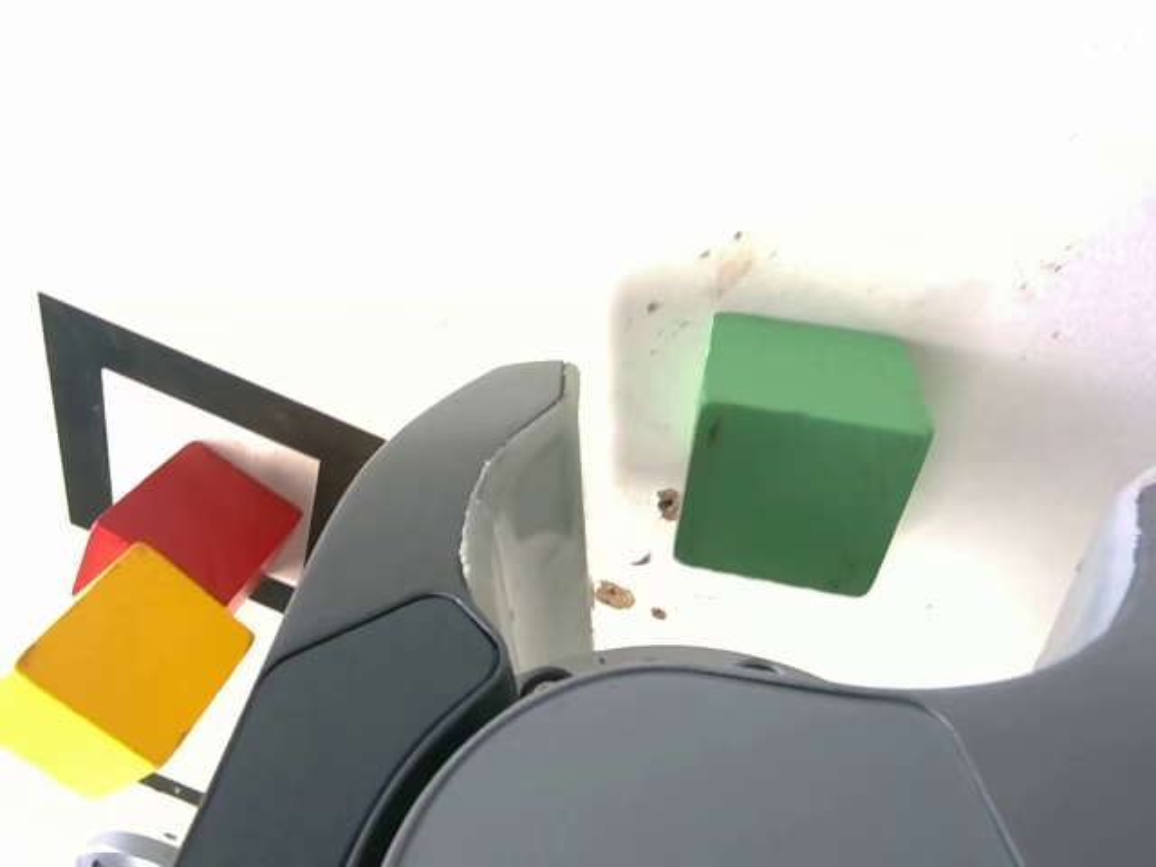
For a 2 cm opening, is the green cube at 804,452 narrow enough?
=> no
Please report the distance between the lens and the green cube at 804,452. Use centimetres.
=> 12.6
